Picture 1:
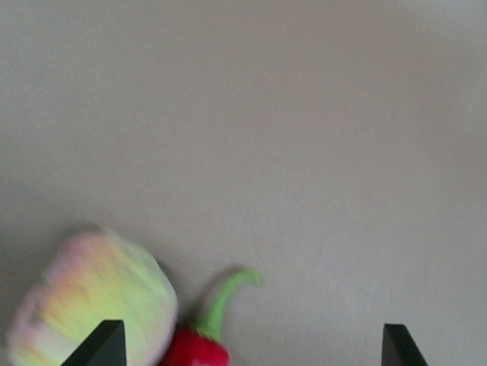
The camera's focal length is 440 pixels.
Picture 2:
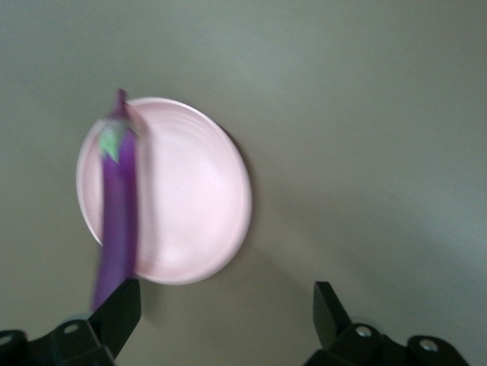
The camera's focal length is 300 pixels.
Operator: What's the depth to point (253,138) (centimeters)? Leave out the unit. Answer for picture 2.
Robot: 30.4
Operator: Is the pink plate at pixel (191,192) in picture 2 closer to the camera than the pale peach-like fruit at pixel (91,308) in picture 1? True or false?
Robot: false
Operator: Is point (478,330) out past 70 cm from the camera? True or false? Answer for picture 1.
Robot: false
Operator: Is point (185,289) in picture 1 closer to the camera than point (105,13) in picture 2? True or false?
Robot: true
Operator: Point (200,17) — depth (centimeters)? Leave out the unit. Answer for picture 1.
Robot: 28.4
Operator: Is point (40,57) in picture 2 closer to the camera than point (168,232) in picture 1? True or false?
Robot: false
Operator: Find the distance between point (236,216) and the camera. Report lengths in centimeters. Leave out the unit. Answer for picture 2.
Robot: 30.6
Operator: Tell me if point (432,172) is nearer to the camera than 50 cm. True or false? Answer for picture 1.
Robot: true
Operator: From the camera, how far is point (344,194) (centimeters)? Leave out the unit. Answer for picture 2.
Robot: 29.4
